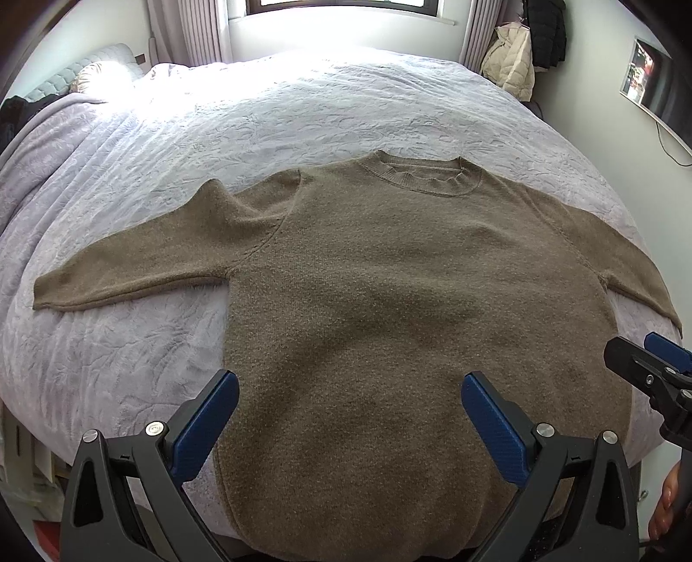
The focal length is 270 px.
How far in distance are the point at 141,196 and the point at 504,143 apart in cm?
64.1

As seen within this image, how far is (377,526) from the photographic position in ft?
0.412

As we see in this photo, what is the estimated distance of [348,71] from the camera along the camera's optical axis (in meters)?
0.623

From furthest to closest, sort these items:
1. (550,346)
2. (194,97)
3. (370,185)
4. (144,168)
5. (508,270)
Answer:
(194,97) > (144,168) > (370,185) > (508,270) > (550,346)

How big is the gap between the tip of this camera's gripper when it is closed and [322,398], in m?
0.048

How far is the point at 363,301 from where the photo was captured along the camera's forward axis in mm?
199

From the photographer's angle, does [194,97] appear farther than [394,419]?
Yes

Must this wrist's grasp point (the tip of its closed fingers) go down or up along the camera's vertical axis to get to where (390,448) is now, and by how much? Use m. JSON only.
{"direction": "down", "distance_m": 0.060}

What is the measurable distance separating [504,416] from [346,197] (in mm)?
256

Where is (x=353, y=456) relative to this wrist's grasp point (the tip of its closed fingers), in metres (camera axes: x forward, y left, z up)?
(0.016, -0.004, -0.065)

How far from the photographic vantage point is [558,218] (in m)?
0.269

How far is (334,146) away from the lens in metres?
0.346

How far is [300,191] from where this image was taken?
0.278m

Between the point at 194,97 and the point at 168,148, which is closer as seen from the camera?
the point at 168,148

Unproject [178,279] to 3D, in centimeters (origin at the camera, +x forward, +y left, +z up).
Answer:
(21.4, 15.7, 1.6)

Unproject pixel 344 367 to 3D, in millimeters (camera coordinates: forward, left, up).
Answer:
(175, 2, -47)

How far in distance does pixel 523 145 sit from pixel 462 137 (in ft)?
0.498

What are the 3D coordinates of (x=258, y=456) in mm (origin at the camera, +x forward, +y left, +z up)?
(142, 56, -102)

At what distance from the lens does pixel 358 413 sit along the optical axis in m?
0.159

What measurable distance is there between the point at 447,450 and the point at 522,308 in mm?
136

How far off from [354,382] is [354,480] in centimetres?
6.6

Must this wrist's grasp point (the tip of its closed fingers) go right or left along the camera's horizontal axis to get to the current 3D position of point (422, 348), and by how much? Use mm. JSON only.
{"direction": "right", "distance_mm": 53}

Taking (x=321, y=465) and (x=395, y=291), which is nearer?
(x=321, y=465)

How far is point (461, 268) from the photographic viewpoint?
22.3cm

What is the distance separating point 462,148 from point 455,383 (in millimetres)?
368

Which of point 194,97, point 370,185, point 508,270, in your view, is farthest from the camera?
point 194,97

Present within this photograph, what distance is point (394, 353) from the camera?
0.180 meters
